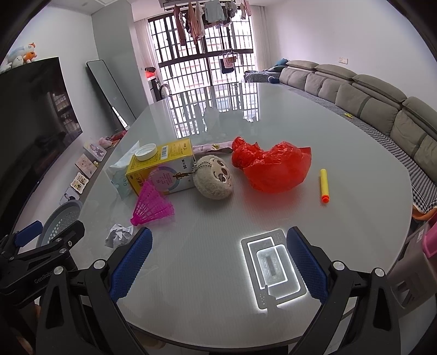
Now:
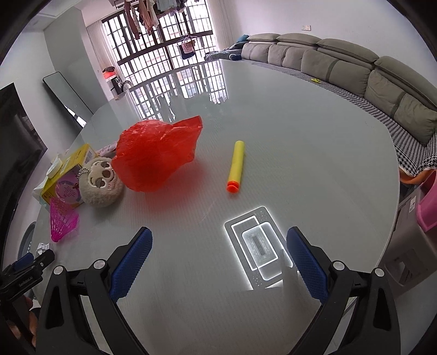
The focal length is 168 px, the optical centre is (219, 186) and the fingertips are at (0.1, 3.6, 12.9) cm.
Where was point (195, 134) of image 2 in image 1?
[309, 160]
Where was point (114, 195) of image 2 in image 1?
[230, 191]
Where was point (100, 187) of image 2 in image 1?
[222, 182]
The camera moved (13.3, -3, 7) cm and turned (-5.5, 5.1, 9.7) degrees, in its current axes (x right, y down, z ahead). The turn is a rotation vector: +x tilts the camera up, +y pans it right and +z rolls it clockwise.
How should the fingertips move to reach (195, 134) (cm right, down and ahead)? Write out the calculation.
Same point in image 1: (309, 160)
Lens distortion: too large to triangulate
Depth by eye ≈ 16.4 cm
Right of the camera ≈ -2.5 cm
Down from the camera ≈ -5.3 cm
From the fingertips = (right, down, depth) - fingertips = (-2.5, -5.3, 16.4) - (0.1, 3.6, 12.9) = (-2.6, -8.9, 3.5) cm
If I closed now, would that point be between the fingertips? no
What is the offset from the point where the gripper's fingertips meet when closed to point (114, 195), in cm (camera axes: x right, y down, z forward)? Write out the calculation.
Same point in image 1: (230, 191)
Lens distortion: too large to triangulate
Depth by eye ≈ 19.0 cm
Right of the camera ≈ -13.9 cm
Down from the camera ≈ 1.2 cm
From the fingertips = (right, down, depth) - fingertips = (-13.9, 1.2, 19.0) - (0.1, 3.6, 12.9) = (-14.0, -2.4, 6.1) cm
If I closed now, would that point be between the fingertips? no
